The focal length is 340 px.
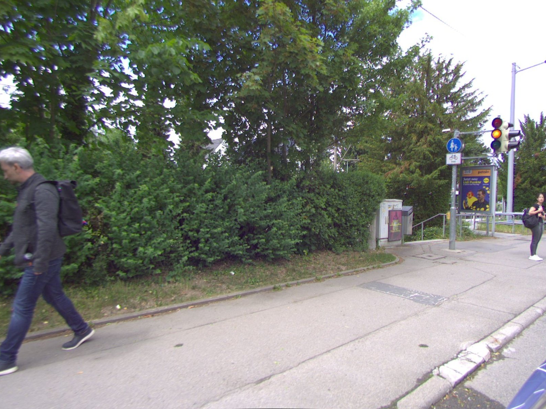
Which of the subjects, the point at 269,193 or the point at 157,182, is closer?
the point at 157,182

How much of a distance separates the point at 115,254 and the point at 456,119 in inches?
459

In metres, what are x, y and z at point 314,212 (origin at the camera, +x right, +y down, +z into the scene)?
(0.93, 0.16, 7.54)

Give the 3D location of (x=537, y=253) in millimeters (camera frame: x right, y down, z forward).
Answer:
(6886, 1223, 8764)

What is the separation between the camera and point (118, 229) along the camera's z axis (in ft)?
15.4

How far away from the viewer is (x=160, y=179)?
5.34m

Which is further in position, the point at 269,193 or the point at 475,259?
the point at 475,259

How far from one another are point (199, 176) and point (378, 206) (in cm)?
529

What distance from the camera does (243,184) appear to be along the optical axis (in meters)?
6.35

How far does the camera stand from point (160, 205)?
5.43 metres

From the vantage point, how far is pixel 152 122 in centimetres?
657

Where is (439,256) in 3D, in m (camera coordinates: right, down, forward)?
(4.23, 1.26, 8.60)

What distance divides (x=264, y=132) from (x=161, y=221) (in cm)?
322

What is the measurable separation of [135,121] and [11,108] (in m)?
1.84

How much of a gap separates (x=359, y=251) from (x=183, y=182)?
500cm

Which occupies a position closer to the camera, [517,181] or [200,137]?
[200,137]

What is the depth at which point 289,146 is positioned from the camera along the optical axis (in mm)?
7409

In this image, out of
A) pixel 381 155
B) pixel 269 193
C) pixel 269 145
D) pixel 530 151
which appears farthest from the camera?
pixel 530 151

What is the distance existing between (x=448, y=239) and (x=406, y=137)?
173 inches

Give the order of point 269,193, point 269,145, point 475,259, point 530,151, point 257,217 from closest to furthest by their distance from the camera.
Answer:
1. point 257,217
2. point 269,193
3. point 269,145
4. point 475,259
5. point 530,151

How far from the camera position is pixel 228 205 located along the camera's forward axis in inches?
243

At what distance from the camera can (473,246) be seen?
10396mm

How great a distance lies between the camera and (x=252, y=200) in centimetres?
613
